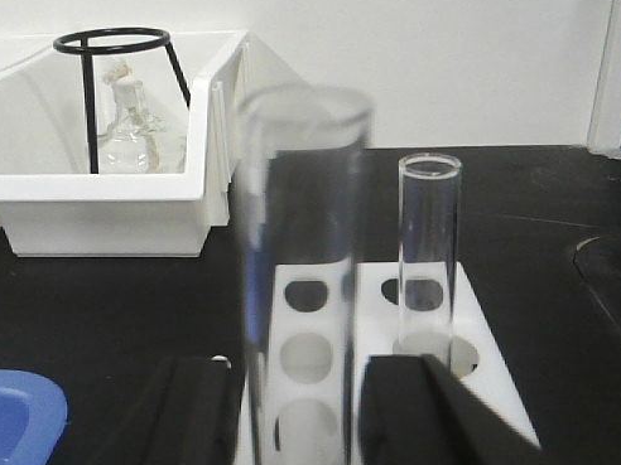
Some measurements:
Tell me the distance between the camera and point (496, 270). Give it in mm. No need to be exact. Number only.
401
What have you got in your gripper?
A clear, empty-looking tube
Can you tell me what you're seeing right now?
A clear tube is held up close by dark gripper fingers over a black surface, with a white holder with round holes, another clear tube standing in it, a white tray with glassware behind, and part of something blue at the left.
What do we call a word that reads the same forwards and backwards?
It's called a palindrome.
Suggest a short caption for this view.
Gripper holding a clear tube above a white rack
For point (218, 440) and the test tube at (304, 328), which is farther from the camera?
test tube at (304, 328)
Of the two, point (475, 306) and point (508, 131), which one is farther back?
point (508, 131)
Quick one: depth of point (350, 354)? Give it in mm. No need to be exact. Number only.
114
